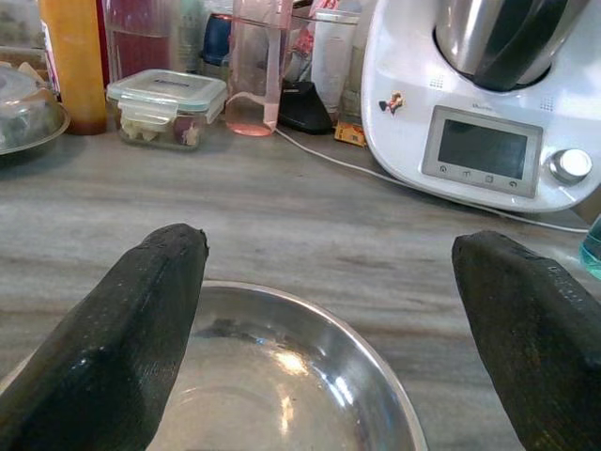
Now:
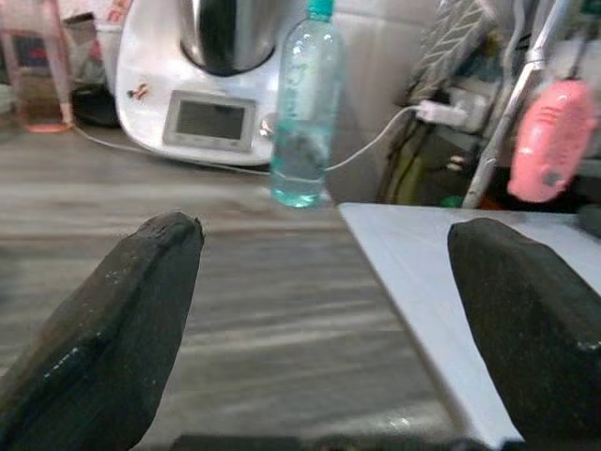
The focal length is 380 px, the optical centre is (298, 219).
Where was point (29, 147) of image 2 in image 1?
[250, 158]
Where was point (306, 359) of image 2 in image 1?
out of view
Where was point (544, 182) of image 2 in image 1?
out of view
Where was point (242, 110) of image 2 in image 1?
[524, 139]
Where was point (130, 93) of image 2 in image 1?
[381, 105]
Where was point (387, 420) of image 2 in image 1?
out of view
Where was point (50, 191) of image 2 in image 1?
[323, 237]
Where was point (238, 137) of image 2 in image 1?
[518, 176]
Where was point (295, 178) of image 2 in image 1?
out of view
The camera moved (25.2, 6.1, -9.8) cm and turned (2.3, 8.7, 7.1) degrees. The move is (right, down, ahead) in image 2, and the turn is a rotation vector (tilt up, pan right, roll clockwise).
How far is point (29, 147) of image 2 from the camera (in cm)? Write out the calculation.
Same point in image 1: (250, 158)
Lens distortion: small
With the camera's turn undone = (250, 158) rotated by (-2.3, -8.7, -7.1) degrees = (184, 182)
Parallax in x = 184 - 29 = 155 px
Pixels from centre = 184 - 298 = -114 px
Depth = (focal length * move right - pixels from centre * move ahead) / parallax = (380 * 25.2 - (-114) * (-9.8)) / 155 = (9576 - 1117.2) / 155 = 8458.8 / 155 = 54.6 cm
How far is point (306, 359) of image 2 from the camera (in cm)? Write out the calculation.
Same point in image 1: out of view, so can't triangulate
Estimated depth: about 24.8 cm
